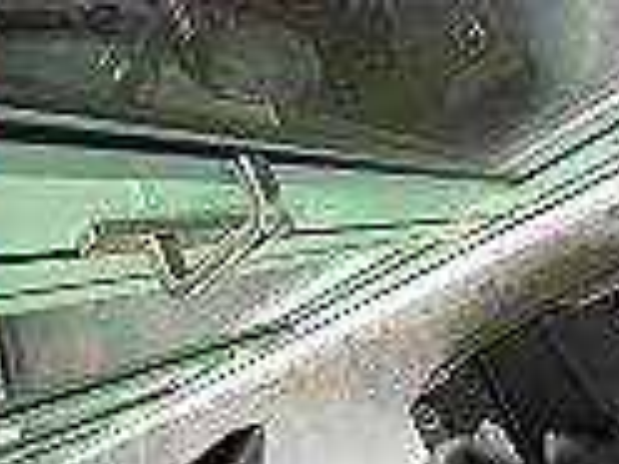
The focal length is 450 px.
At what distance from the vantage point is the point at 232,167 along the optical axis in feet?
1.138

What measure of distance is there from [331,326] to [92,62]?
1.421m

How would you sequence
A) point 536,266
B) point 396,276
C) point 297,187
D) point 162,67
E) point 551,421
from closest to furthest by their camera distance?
point 162,67, point 297,187, point 551,421, point 536,266, point 396,276

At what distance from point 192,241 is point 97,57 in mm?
179

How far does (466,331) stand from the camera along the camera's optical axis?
1247 millimetres

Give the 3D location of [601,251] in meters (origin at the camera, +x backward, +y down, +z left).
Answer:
(-1.017, 0.047, -0.691)

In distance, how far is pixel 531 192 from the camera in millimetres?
928

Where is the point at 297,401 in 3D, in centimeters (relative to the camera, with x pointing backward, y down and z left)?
(-172.8, 65.1, 4.5)

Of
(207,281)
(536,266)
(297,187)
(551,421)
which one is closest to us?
(207,281)

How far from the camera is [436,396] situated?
1041mm

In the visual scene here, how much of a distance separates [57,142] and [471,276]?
115.0cm

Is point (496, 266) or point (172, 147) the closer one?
point (172, 147)

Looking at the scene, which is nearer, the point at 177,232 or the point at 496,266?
the point at 177,232

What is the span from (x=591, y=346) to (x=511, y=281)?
33.6cm

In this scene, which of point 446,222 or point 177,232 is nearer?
point 177,232

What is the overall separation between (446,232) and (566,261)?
34.3 centimetres

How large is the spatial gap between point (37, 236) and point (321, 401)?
1472mm

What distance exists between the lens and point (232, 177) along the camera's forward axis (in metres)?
0.350

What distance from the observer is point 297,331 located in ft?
5.380

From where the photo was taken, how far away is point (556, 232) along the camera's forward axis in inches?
42.56

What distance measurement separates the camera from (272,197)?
0.292 meters

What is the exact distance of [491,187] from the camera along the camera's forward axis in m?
0.792

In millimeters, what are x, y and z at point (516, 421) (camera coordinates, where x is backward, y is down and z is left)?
(-937, 410, -447)
